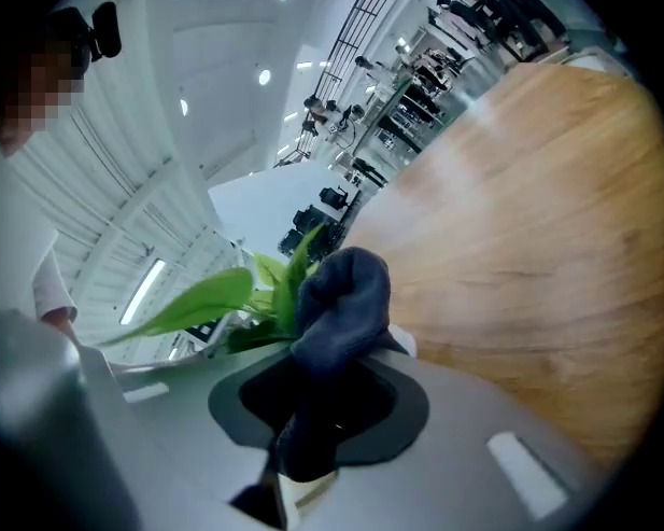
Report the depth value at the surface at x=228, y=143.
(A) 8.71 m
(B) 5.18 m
(B)
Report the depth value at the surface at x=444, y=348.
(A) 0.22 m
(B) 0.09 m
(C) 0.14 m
(C)
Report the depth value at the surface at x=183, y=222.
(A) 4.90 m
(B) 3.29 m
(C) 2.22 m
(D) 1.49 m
(C)
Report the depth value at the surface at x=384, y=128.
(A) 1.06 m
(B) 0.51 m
(A)
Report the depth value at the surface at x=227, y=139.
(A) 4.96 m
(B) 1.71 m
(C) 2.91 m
(A)
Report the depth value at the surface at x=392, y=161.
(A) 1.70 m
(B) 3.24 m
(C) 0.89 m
(A)
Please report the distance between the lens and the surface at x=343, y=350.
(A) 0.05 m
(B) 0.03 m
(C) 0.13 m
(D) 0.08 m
(D)
